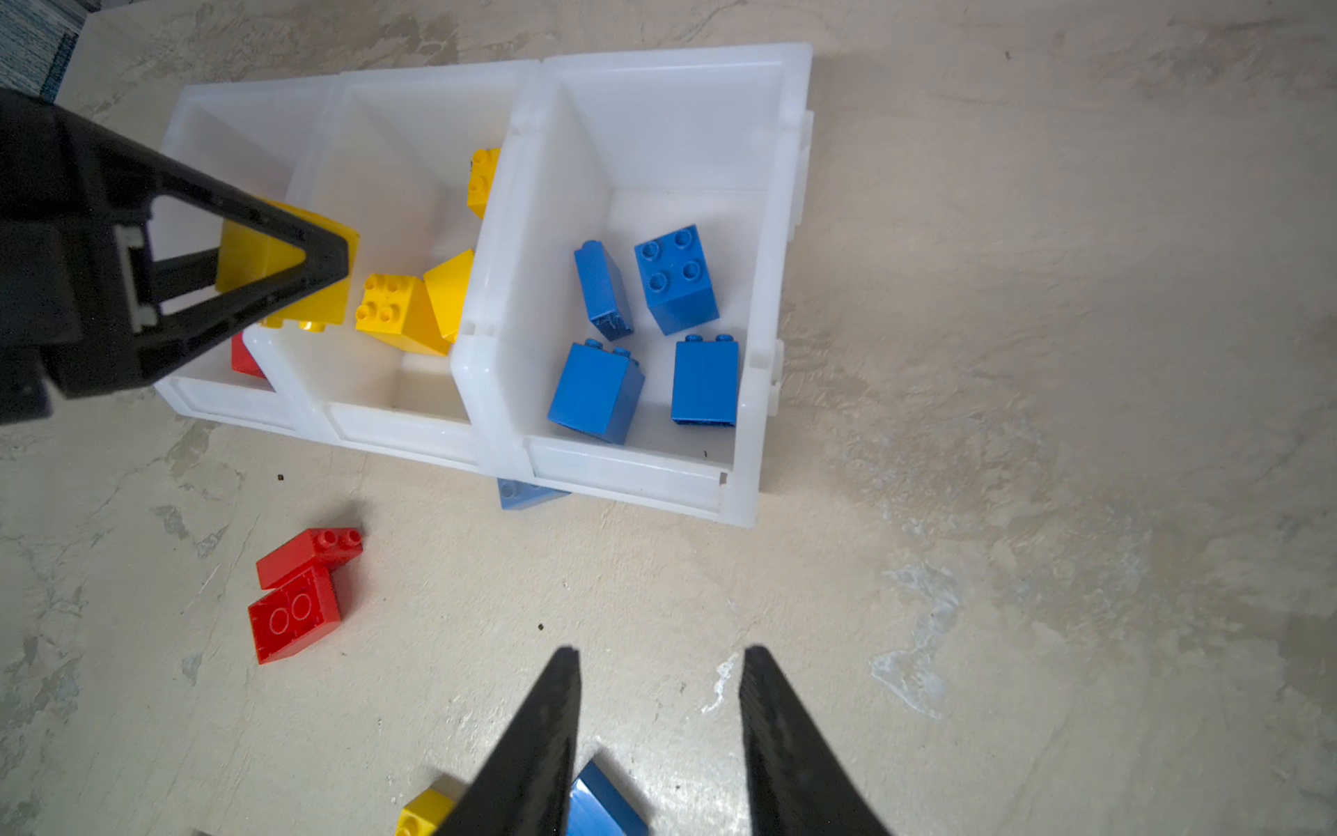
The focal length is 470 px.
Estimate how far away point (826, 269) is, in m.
0.248
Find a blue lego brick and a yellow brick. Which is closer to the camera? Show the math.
Blue lego brick: pixel (670, 259), depth ≈ 22.4 cm
Yellow brick: pixel (253, 256), depth ≈ 17.8 cm
Comparison: 17.8 < 22.4
Answer: yellow brick
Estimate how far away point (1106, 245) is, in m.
0.218
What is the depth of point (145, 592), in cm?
31.7
